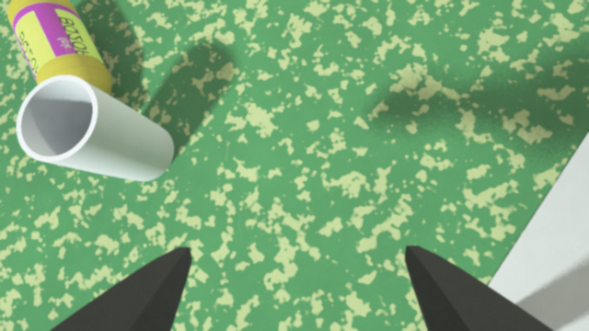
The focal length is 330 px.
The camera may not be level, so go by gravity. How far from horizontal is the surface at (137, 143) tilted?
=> about 89°
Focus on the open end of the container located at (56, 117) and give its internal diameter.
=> about 2 inches
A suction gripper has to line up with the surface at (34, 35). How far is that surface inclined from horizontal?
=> about 1°
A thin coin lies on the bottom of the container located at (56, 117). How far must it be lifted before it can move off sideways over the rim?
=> about 4 inches
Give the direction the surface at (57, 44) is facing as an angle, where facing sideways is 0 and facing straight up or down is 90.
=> about 63°
